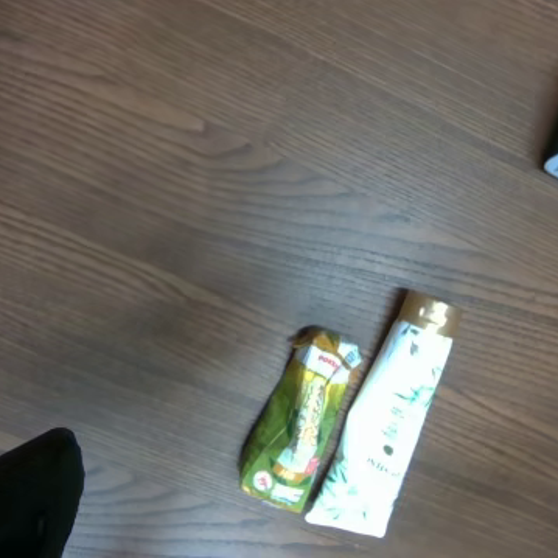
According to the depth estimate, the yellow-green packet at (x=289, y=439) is thirty-eight centimetres from the camera.
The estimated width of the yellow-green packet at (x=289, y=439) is five centimetres.
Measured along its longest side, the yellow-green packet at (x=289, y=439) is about fourteen centimetres.
